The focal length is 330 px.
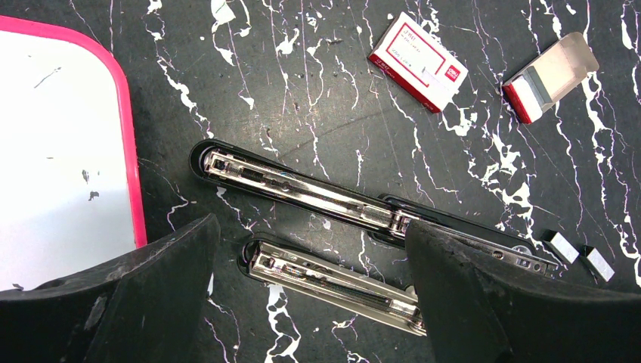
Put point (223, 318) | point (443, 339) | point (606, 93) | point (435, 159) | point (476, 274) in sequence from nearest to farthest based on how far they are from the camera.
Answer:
point (476, 274) → point (443, 339) → point (223, 318) → point (435, 159) → point (606, 93)

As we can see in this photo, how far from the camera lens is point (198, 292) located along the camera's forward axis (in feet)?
0.41

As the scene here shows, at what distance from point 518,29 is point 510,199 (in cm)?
14.0

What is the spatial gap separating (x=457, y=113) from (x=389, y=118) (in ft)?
0.19

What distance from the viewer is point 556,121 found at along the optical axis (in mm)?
281

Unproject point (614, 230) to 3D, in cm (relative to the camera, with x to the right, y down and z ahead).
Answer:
(28.2, 4.3, 30.4)

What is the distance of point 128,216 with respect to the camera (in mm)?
169

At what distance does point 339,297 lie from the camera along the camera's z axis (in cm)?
22.6

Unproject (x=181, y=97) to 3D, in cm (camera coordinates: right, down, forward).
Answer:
(-8.9, -5.8, 21.8)

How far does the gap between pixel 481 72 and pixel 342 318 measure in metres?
0.23

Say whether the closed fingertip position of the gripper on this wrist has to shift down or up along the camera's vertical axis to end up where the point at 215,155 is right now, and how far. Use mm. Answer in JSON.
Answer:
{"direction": "up", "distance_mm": 35}

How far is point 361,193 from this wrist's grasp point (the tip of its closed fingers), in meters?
0.08

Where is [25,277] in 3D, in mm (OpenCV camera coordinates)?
(-126, 40, 141)

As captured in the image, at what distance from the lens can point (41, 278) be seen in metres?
0.14

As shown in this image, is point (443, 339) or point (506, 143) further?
point (506, 143)

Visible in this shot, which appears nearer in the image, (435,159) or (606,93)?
(435,159)

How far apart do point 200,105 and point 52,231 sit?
0.11 meters

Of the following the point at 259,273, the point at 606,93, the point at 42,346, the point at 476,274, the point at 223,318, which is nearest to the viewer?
the point at 42,346

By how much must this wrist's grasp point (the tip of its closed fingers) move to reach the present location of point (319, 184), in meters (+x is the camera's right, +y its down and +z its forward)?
(0.006, -0.018, 0.066)

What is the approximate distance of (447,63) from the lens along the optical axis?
243 mm

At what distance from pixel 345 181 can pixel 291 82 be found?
8.2 cm

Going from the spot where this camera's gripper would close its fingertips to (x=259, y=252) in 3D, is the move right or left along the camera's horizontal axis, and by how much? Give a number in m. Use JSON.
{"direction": "left", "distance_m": 0.033}

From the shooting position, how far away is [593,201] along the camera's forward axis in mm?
296

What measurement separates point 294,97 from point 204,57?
6.6 cm

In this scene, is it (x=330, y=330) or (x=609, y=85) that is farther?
(x=609, y=85)

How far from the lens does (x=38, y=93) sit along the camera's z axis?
140 mm

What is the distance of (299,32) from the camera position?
0.23 meters
